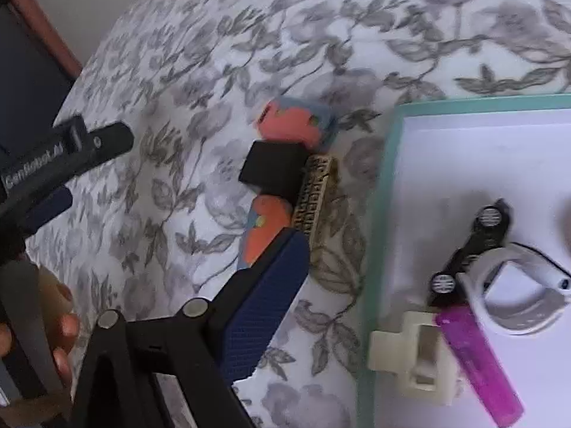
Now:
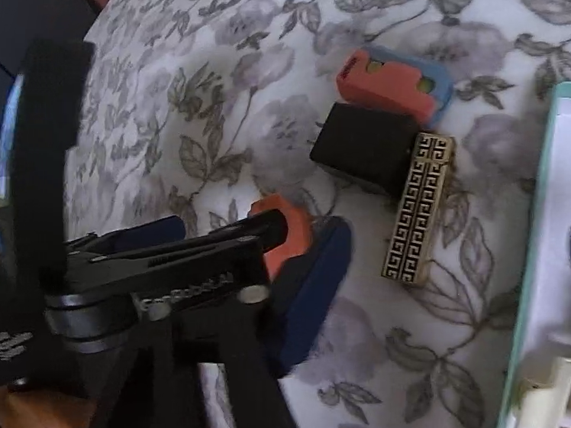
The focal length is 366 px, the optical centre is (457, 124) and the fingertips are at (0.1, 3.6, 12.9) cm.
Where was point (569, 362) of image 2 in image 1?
[410, 313]
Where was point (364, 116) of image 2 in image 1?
[271, 147]
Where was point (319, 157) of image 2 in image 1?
[244, 181]
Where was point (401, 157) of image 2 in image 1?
[297, 174]
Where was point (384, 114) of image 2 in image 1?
[283, 144]
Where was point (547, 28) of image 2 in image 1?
[409, 65]
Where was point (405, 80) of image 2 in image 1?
[300, 118]
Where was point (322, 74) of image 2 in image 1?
[250, 122]
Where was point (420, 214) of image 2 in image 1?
[309, 212]
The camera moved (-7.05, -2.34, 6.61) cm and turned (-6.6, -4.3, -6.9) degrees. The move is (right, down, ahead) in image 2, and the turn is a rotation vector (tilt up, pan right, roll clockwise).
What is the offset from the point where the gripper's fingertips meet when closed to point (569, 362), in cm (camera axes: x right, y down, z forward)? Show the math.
Match in image 1: (410, 313)
Lens distortion: too large to triangulate
Depth by eye ≈ 12.7 cm
Right of the camera ≈ 4.8 cm
Down from the camera ≈ 10.2 cm
Offset = (right, down, depth) - fingertips = (4.8, 10.2, 12.7) - (0.1, 3.6, 12.9) = (4.7, 6.6, -0.2) cm
Between the fingers? no
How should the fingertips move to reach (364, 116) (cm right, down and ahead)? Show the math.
Match in image 1: (271, 147)
Lens distortion: too large to triangulate
Depth by eye ≈ 19.6 cm
Right of the camera = (x - centre x) * depth / focal length = (364 - 457) * 19.6 / 366 = -5.0 cm
Down from the camera = (y - centre y) * depth / focal length = (116 - 124) * 19.6 / 366 = -0.4 cm
Offset = (right, down, depth) - fingertips = (-5.0, -0.4, 19.6) - (0.1, 3.6, 12.9) = (-5.1, -4.0, 6.7) cm
Between the fingers? no
